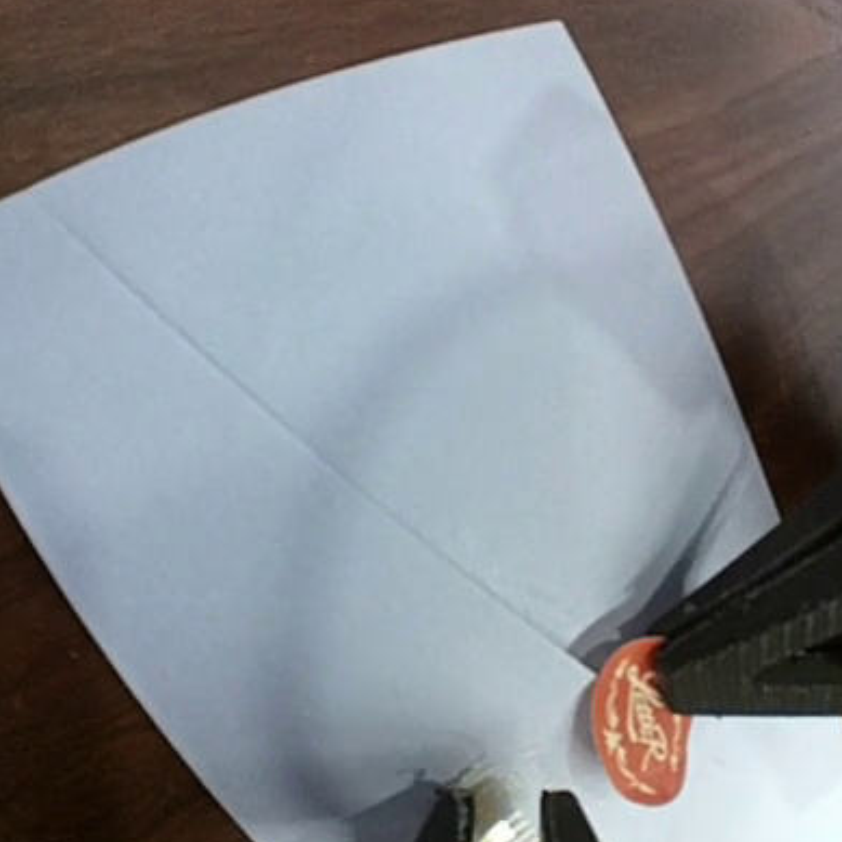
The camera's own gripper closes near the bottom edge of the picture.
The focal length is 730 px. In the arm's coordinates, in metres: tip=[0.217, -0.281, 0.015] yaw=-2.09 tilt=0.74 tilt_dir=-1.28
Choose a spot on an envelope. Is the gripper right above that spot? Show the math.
Envelope: pixel (336, 379)
Spot straight below the gripper: (479, 803)
Error right in the picture ≈ -0.022 m
Error up in the picture ≈ 0.061 m
Picture right, in the arm's axes = (cos(yaw), sin(yaw)) = (cos(-2.09), sin(-2.09)) = (-0.496, -0.868)
Picture up, in the arm's axes = (-sin(yaw), cos(yaw)) = (0.868, -0.496)
Move = error right × picture right + error up × picture up = -0.022 × (-0.496, -0.868) + 0.061 × (0.868, -0.496) = (0.064, -0.011) m
Goal = tip + move = (0.217, -0.281) + (0.064, -0.011) = (0.281, -0.292) m
Length of the move = √(0.064² + (-0.011)²) = 0.065 m
Lined up (within 0.02 m)? 0.065 ≥ 0.02, so no
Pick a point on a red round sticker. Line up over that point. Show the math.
Red round sticker: pixel (639, 734)
Spot straight below the gripper: (479, 803)
Error right in the picture ≈ 0.027 m
Error up in the picture ≈ 0.007 m
Picture right, in the arm's axes = (cos(yaw), sin(yaw)) = (cos(-2.09), sin(-2.09)) = (-0.496, -0.868)
Picture up, in the arm's axes = (-sin(yaw), cos(yaw)) = (0.868, -0.496)
Move = error right × picture right + error up × picture up = 0.027 × (-0.496, -0.868) + 0.007 × (0.868, -0.496) = (-0.007, -0.027) m
Goal = tip + move = (0.217, -0.281) + (-0.007, -0.027) = (0.210, -0.308) m
Length of the move = √((-0.007)² + (-0.027)²) = 0.028 m
Already lined up (within 0.02 m)? 0.028 ≥ 0.02, so no
